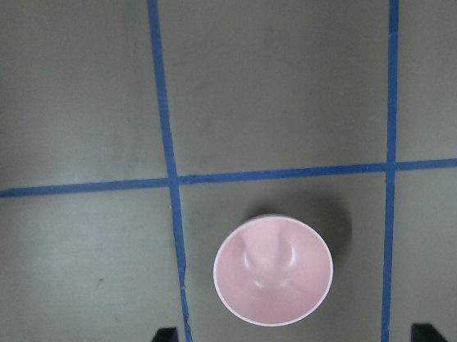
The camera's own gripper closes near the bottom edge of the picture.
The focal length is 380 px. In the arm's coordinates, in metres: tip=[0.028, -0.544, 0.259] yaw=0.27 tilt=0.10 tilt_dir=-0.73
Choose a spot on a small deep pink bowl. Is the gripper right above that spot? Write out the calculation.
Small deep pink bowl: pixel (272, 266)
Where the gripper would land: (266, 217)
Offset right in the picture ~ 0.008 m
Offset up in the picture ~ -0.069 m
Picture right, in the arm's axes = (cos(yaw), sin(yaw)) = (cos(0.27), sin(0.27)) = (0.964, 0.267)
Picture up, in the arm's axes = (-sin(yaw), cos(yaw)) = (-0.267, 0.964)
Move = offset right * picture right + offset up * picture up = 0.008 * (0.964, 0.267) + (-0.069) * (-0.267, 0.964) = (0.026, -0.064) m
Goal = tip + move = (0.028, -0.544) + (0.026, -0.064) = (0.054, -0.608) m
Distance to move = sqrt(0.026**2 + (-0.064)**2) = 0.069 m
Lined up (within 0.02 m)? 0.069 >= 0.02, so no
